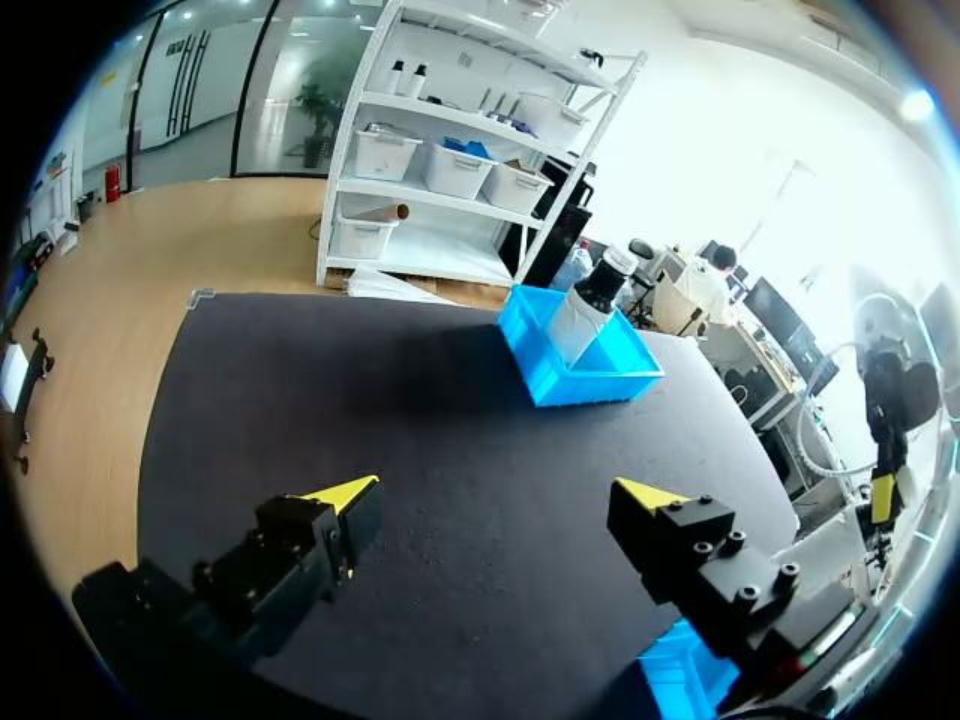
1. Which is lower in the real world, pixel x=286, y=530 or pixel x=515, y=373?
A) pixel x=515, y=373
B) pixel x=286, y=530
A
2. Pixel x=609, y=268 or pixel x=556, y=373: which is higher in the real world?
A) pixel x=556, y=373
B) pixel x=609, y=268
B
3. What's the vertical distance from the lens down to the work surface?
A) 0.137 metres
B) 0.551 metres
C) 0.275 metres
C
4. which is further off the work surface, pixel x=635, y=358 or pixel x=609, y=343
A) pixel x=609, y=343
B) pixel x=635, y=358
B
